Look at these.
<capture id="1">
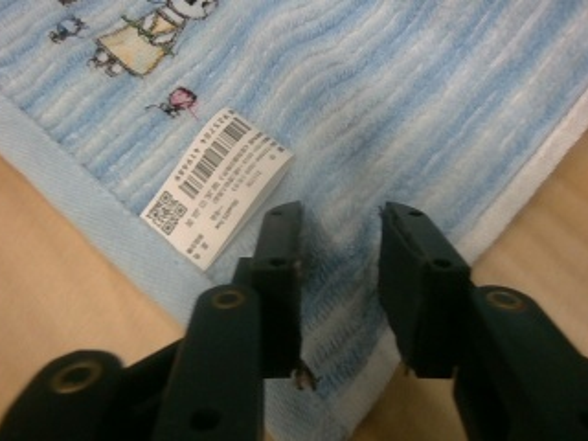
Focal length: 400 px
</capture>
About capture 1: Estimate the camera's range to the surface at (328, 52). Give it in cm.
12.3
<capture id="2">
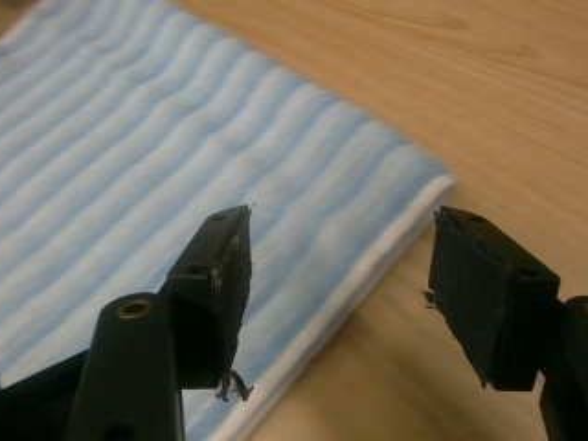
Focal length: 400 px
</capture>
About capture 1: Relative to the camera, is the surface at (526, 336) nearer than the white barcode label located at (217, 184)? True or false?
True.
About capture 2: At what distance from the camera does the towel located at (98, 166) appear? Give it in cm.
20.1
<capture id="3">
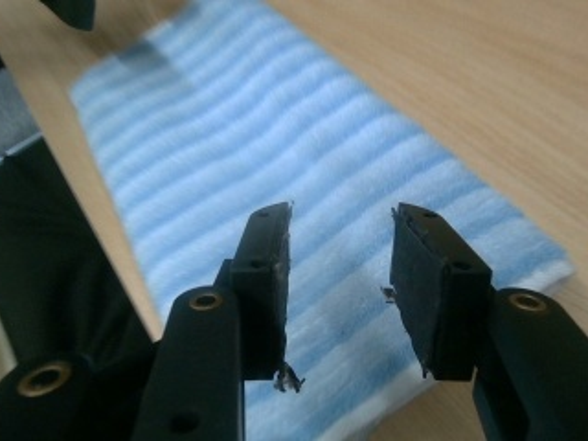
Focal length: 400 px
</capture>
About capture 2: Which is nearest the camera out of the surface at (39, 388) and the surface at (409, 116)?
surface at (39, 388)
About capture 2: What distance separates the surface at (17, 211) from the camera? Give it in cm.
19.6
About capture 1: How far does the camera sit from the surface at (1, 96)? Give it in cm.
13.3
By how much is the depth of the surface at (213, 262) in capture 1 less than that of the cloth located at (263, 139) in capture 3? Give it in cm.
11.7
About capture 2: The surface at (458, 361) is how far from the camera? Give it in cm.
13.7
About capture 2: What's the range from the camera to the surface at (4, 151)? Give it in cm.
21.6
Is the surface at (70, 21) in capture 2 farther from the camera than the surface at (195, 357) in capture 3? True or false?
True.
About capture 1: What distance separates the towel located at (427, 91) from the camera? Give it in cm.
11.5
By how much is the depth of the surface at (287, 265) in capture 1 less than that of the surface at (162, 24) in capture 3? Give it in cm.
23.0
